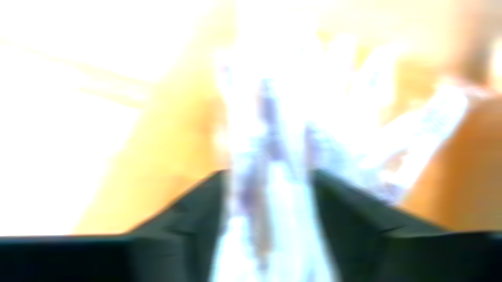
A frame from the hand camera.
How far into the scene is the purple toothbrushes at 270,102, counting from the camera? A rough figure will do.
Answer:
It's roughly 13 centimetres from the lens.
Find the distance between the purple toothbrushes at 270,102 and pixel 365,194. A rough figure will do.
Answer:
I'd say 7 centimetres.
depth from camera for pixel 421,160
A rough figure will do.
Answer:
Approximately 15 centimetres.
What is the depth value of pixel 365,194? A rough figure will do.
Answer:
Somewhere near 8 centimetres.
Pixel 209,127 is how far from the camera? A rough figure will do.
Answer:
It's 18 centimetres away.
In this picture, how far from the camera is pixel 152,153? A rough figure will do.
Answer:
18 centimetres, roughly.
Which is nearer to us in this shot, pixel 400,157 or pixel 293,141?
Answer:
Pixel 293,141.
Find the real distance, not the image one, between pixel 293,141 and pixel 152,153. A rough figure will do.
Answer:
They're about 10 centimetres apart.
